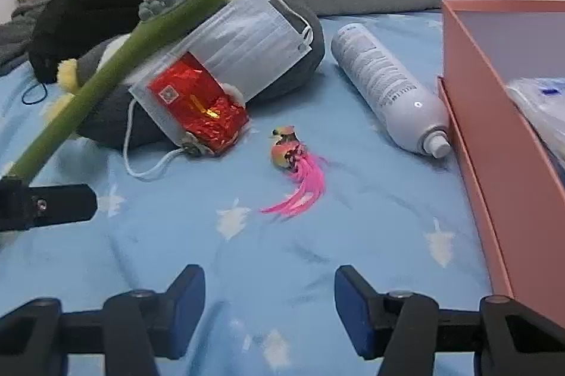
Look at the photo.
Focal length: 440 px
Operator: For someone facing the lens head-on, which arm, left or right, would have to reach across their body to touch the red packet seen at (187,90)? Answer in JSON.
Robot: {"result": "left"}
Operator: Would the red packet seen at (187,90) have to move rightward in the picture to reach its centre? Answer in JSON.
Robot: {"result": "yes"}
